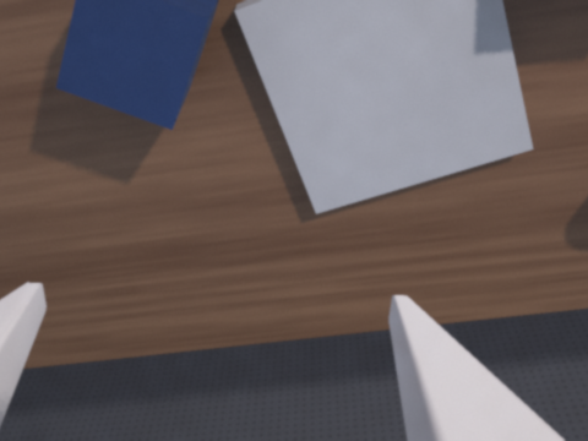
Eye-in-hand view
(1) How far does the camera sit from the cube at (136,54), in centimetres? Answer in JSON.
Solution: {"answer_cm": 20.9}
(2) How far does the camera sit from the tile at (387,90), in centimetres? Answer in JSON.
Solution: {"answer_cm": 24.4}
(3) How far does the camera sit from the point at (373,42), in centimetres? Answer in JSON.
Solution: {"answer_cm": 23.5}
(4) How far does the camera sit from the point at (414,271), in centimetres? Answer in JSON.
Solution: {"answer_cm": 29.6}
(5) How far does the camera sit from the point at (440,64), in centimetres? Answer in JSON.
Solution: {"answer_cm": 23.9}
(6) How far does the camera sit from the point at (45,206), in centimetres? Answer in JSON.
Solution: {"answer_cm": 28.3}
